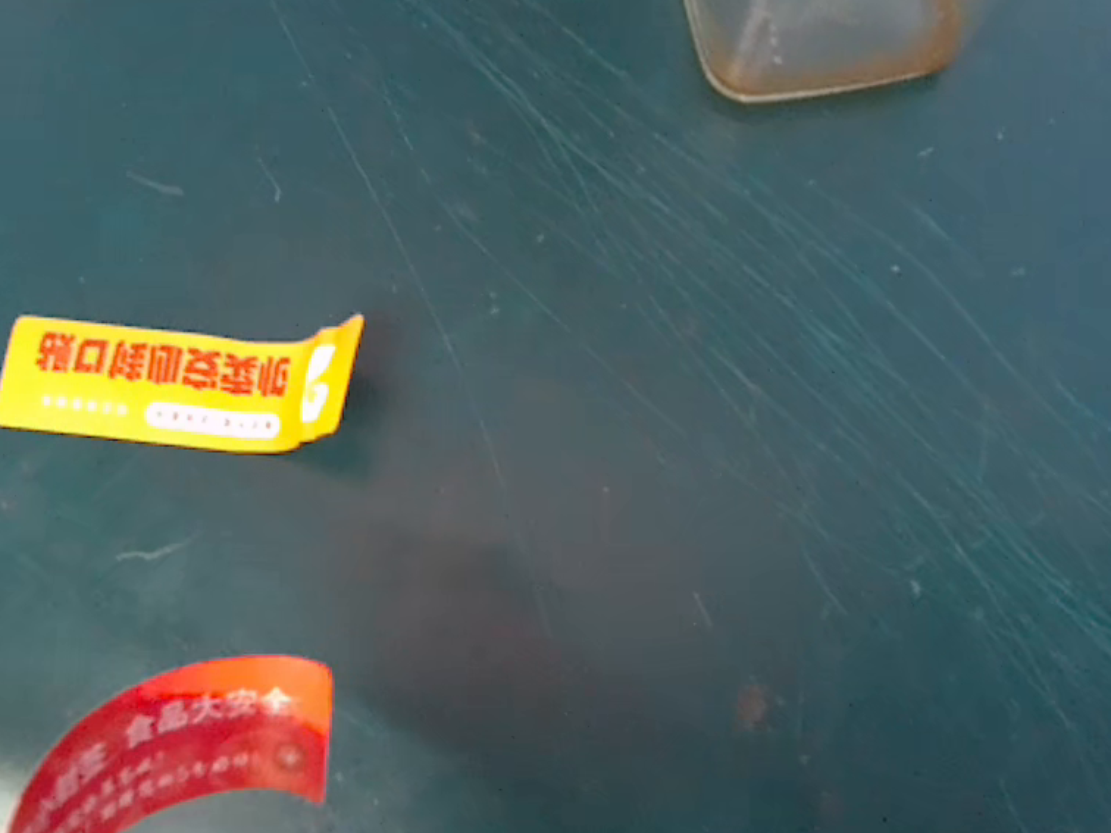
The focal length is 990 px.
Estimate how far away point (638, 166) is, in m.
0.201
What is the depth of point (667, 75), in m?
0.205
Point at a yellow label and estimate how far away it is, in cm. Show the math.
Pixel: (178, 387)
Edge pixels: (178, 445), (179, 332)
Span in pixels = sqrt((179 - 178)^2 + (445 - 332)^2) = 113 px
Physical span ≈ 2.1 cm
Distance = focal length * physical span / span in pixels = 990 * 2.1 / 113 = 18.4 cm
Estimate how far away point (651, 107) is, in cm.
20.3
